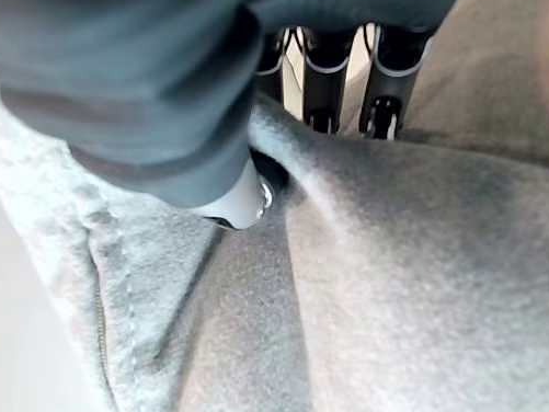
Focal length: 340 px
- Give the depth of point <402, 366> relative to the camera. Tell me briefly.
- Point <402, 366> sits 0.100 metres from the camera.
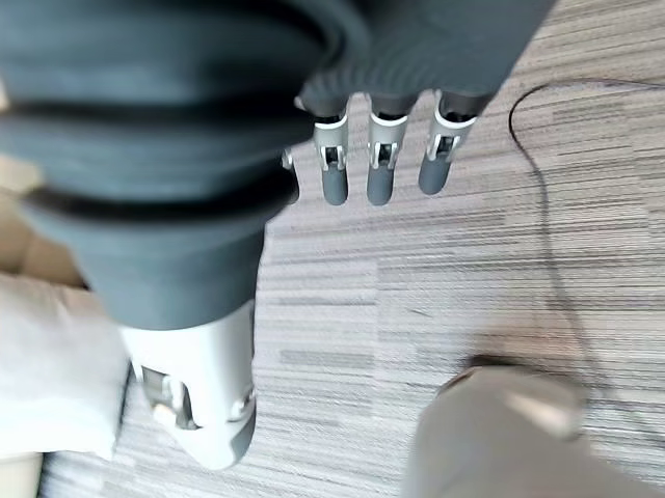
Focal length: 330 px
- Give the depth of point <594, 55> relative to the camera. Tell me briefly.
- Point <594, 55> sits 0.627 metres from the camera.
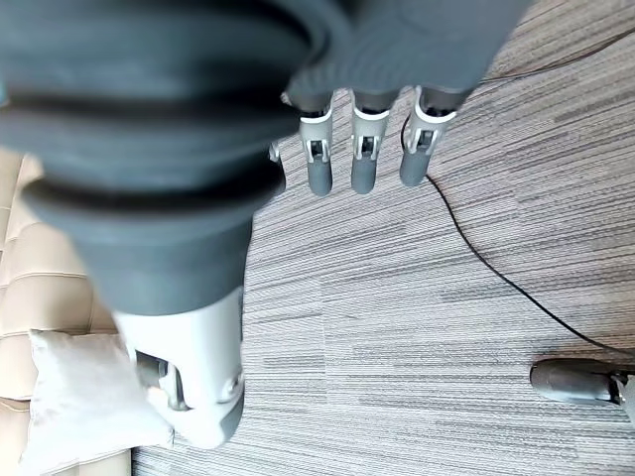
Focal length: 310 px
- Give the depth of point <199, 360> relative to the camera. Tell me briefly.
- Point <199, 360> sits 0.072 metres from the camera.
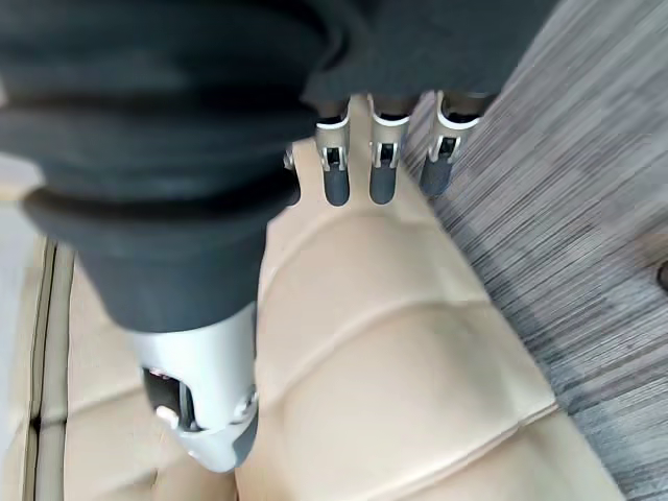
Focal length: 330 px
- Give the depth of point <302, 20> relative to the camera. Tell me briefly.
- Point <302, 20> sits 0.051 metres from the camera.
